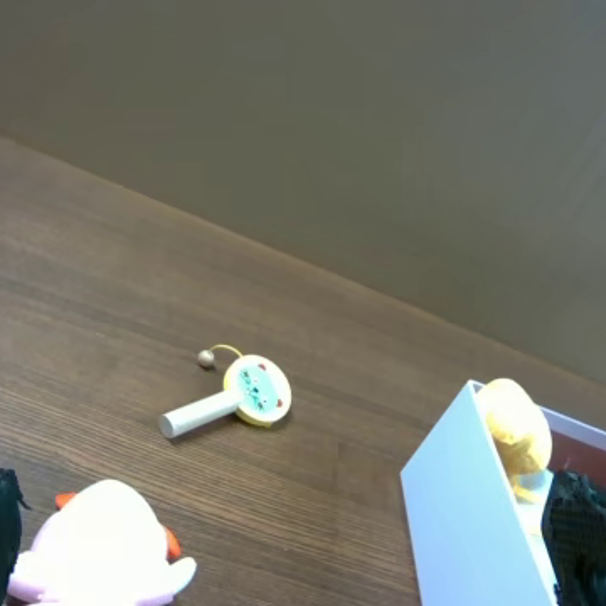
Q: Based on the wrist camera, what up or down move of the end effector aligns it with the pink toy? Report lengths in inches. Number only. Positive means down.
A: 4.2
Q: So is the pink toy left of the fingers, or right of them?
A: left
Q: Compute the distance along the gripper's forward axis from the finger tips to the pink toy. Report lengths in inches. Number only.
A: 2.8
Q: How far am I from the yellow disc rattle, measured at the fingertips? Report lengths in inches. Number only.
A: 10.8
